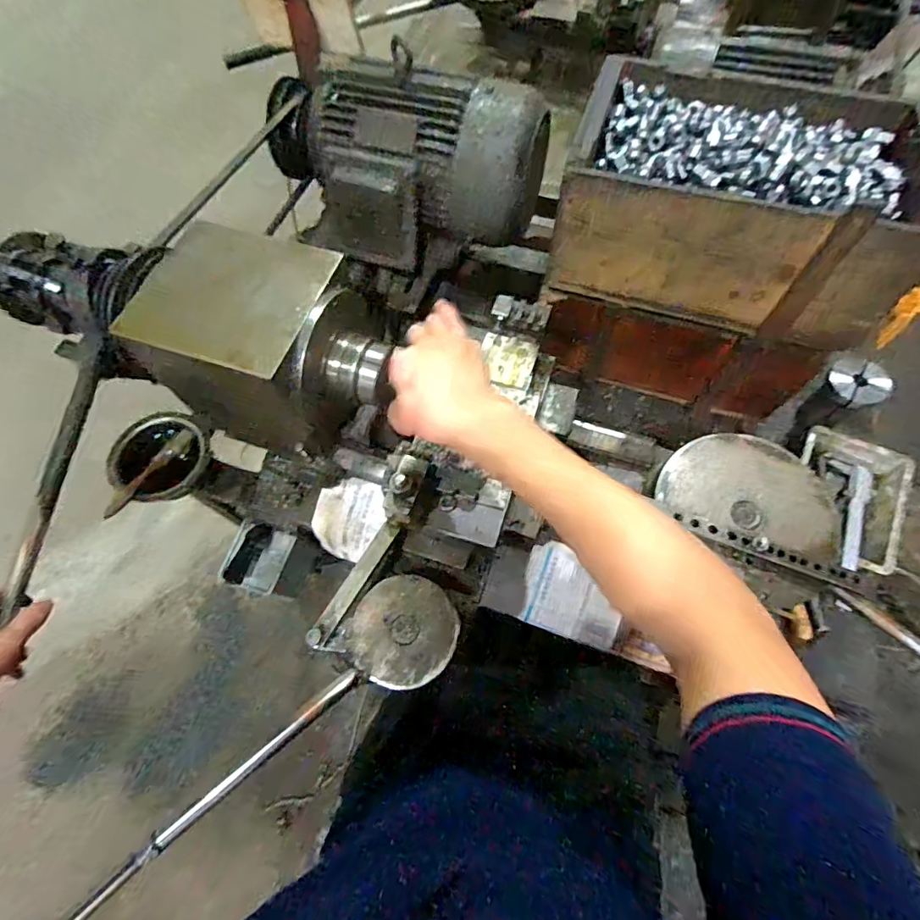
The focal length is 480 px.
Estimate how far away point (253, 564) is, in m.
0.69
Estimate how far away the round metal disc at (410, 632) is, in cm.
45.3
